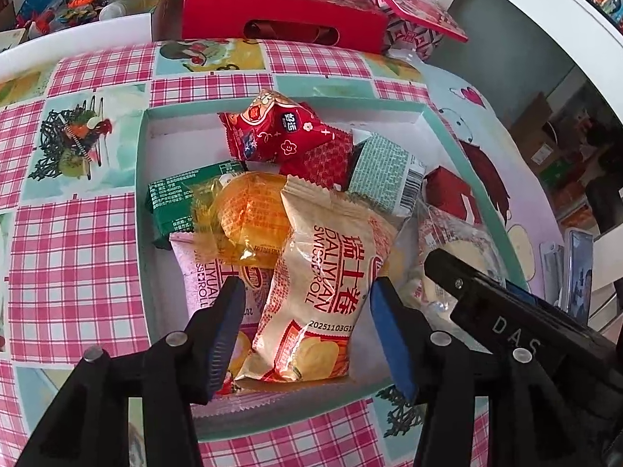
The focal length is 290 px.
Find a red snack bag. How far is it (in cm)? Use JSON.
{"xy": [276, 127], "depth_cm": 19.6}
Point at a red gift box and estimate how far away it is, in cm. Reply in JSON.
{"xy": [250, 1], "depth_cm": 32.7}
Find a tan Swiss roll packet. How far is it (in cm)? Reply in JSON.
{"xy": [337, 247], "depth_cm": 11.2}
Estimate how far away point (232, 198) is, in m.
0.137
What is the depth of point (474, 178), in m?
0.259
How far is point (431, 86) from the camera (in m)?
0.369
